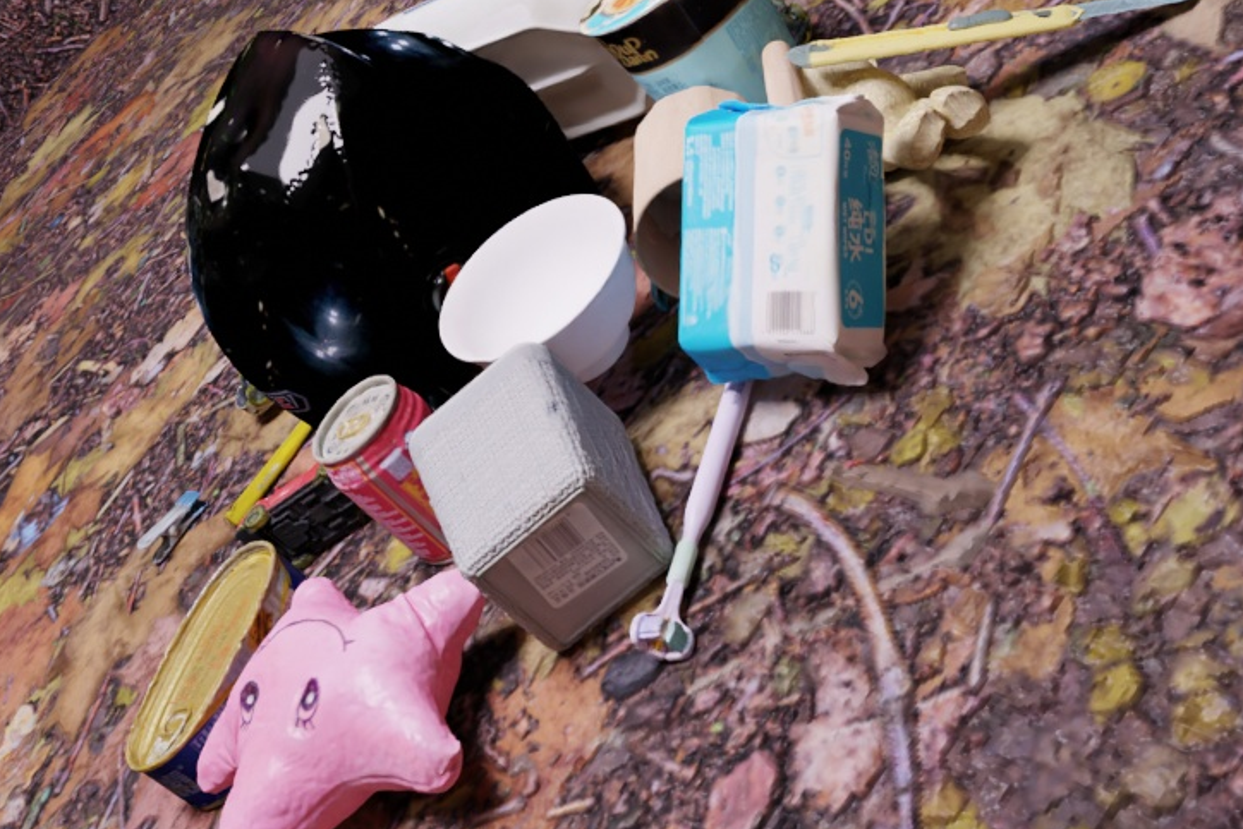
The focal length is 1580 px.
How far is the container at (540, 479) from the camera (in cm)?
76.6
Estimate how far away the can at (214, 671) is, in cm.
89.0
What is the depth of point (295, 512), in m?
0.944
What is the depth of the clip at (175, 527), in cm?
111.9
